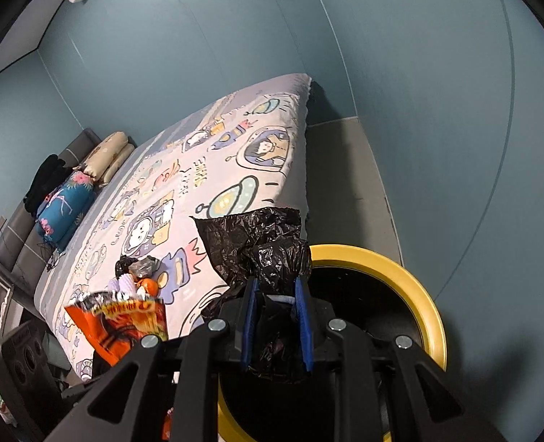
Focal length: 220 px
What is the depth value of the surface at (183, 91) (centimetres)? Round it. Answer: 149 cm
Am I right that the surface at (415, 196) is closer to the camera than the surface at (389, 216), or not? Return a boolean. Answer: true
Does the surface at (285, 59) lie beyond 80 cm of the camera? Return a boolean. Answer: true
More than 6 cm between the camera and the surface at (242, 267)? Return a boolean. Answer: true
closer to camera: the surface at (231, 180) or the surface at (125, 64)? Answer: the surface at (231, 180)
